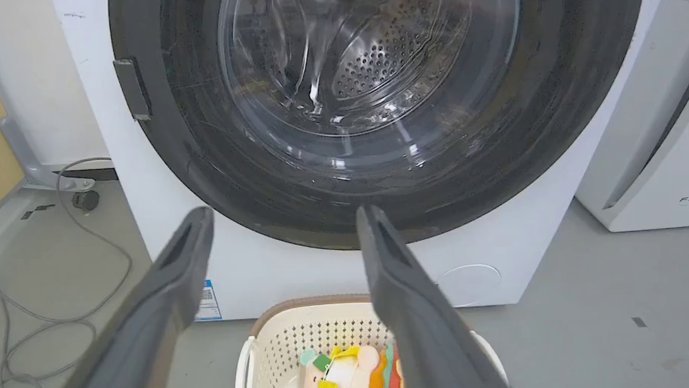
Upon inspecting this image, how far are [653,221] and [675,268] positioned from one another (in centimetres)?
10.5

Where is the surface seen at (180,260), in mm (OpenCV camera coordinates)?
(-38, 15, 82)

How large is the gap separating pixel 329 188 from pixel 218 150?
0.478 ft

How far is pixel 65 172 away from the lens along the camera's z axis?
0.957 meters

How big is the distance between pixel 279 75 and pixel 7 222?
954 millimetres

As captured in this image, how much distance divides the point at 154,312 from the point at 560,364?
2.380ft

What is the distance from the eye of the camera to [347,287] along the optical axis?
0.600 meters

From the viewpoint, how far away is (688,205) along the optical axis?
831 millimetres

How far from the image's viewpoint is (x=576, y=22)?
36.1cm

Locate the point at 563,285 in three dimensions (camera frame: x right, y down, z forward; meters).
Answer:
(0.420, 0.178, 0.764)

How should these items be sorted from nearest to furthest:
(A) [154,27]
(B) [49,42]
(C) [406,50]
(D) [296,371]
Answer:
(A) [154,27]
(C) [406,50]
(D) [296,371]
(B) [49,42]

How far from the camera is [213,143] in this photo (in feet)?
1.308

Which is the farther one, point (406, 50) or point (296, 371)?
point (296, 371)

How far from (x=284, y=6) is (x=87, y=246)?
30.55 inches

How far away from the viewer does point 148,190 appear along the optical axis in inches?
17.59

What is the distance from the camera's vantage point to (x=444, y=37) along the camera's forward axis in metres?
0.427

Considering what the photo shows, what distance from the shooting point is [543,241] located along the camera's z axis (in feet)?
1.937

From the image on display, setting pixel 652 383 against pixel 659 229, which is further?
pixel 659 229

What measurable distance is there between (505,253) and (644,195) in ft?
1.381

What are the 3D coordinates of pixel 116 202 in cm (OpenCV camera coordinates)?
(-63.4, 2.5, 94.5)

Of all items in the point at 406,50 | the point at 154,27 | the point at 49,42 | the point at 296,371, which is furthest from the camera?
the point at 49,42

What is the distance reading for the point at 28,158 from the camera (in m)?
0.883
